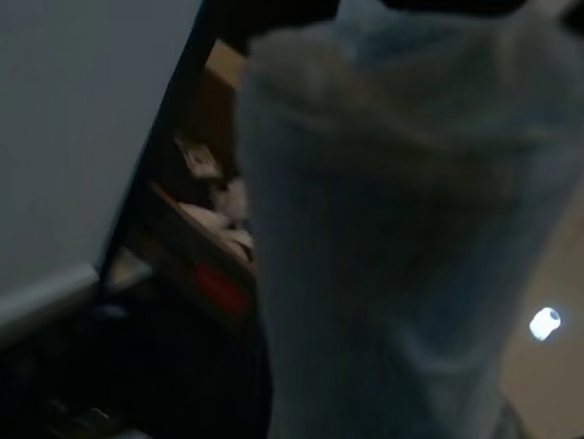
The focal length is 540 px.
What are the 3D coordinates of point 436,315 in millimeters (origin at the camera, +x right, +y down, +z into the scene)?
(20, 14, 76)

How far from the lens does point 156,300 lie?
2.766 ft

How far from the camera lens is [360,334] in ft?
0.251

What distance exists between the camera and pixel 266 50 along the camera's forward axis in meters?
0.071

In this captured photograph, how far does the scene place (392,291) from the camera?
0.249ft

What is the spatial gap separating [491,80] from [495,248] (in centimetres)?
3.2

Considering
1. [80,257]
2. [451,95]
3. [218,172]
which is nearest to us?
[451,95]

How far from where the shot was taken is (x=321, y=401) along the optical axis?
8.3 cm

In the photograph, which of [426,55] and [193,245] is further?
[193,245]

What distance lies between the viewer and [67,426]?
2.228ft

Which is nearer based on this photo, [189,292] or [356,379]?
[356,379]

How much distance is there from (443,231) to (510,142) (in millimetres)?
19

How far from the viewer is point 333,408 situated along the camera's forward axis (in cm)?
8.2

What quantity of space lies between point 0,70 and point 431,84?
14.14 inches

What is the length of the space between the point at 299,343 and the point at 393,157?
0.110 feet

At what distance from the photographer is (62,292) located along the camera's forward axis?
715 millimetres

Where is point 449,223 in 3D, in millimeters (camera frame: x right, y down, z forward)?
(22, 1, 76)
